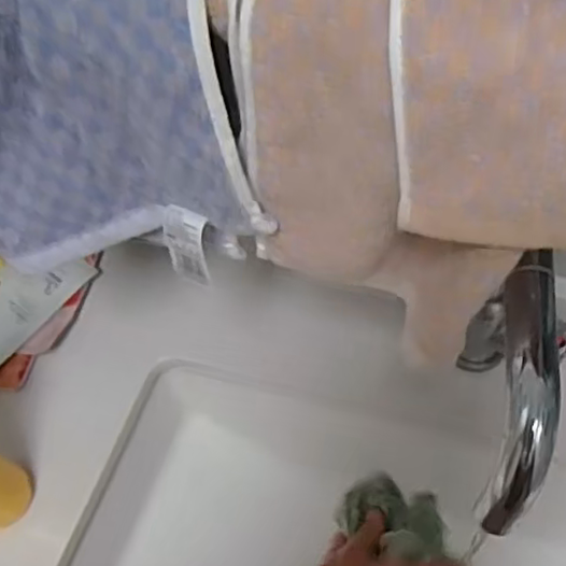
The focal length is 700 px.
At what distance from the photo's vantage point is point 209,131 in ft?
1.03

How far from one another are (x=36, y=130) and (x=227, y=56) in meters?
0.12

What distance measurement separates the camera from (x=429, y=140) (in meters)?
0.28

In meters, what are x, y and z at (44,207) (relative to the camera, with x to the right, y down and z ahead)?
(-0.127, -0.038, 0.394)

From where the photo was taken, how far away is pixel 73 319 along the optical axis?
621 mm

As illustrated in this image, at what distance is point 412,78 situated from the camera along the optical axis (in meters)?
0.27

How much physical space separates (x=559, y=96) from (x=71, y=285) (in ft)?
1.61

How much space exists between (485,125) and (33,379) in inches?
18.63

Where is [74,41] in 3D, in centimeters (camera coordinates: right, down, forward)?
(-8.5, -9.8, 31.3)

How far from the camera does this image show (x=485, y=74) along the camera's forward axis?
25.5 centimetres

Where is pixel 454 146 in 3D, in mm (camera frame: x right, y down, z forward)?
(67, -51, 272)

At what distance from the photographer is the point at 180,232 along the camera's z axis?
0.38 metres

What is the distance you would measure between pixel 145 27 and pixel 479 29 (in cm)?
13.1

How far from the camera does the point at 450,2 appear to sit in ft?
0.83

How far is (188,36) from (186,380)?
1.259 ft

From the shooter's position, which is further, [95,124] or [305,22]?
[95,124]

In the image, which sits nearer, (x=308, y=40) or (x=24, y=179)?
(x=308, y=40)

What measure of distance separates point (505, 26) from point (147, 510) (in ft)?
1.66

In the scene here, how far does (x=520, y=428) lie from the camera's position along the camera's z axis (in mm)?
287

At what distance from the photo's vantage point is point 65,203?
0.39m

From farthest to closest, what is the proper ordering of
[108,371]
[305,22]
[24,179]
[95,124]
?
[108,371]
[24,179]
[95,124]
[305,22]

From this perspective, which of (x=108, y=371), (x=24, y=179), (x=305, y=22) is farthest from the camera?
(x=108, y=371)
